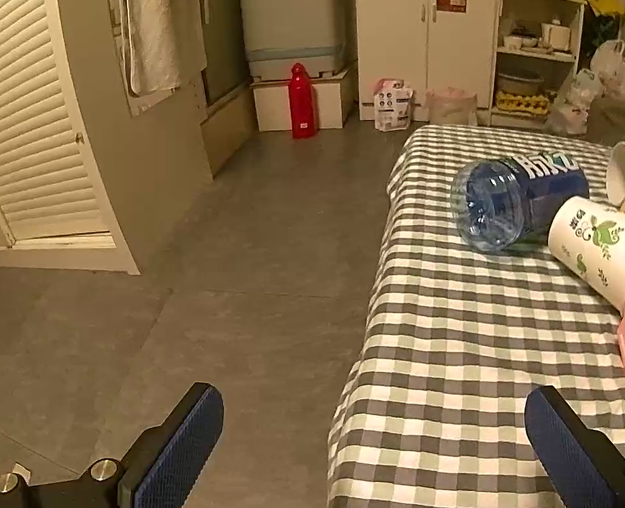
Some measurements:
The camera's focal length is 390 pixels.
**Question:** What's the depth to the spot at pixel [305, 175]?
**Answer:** about 157 cm

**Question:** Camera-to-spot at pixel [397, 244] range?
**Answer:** about 30 cm

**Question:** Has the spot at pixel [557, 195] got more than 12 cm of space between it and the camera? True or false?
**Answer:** true

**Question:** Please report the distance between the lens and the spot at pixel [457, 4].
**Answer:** about 153 cm

